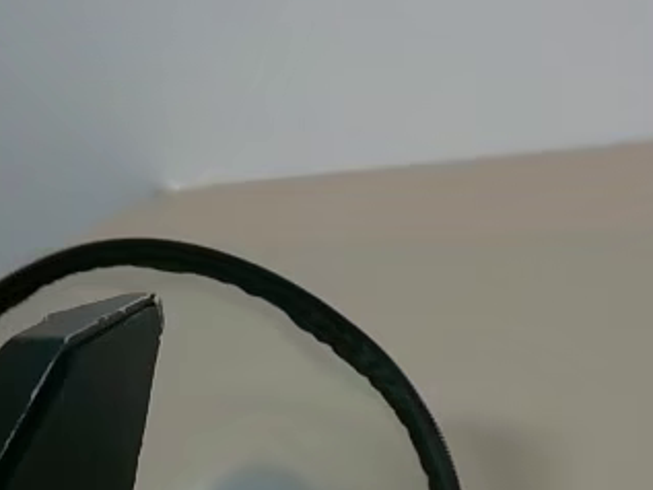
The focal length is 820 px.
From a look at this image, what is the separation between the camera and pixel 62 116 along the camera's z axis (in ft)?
2.76

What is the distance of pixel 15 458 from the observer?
0.06 metres

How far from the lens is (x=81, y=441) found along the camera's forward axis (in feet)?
0.25

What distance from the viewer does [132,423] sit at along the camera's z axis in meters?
0.09

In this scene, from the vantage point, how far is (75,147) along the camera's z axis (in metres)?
0.85

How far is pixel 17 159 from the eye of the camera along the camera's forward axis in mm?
876
